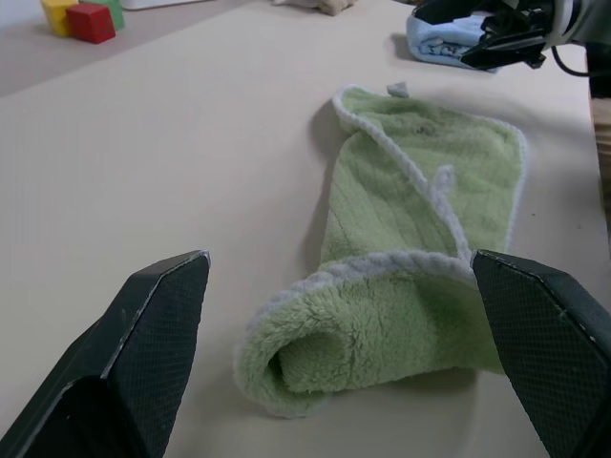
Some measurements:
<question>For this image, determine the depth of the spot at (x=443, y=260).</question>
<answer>14.5 centimeters</answer>
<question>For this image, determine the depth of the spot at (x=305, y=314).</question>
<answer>14.0 centimeters</answer>
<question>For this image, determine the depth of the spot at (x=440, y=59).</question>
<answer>55.8 centimeters</answer>
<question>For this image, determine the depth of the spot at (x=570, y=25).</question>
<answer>38.0 centimeters</answer>
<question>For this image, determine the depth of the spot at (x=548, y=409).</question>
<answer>6.9 centimeters</answer>
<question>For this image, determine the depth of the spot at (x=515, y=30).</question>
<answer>39.7 centimeters</answer>
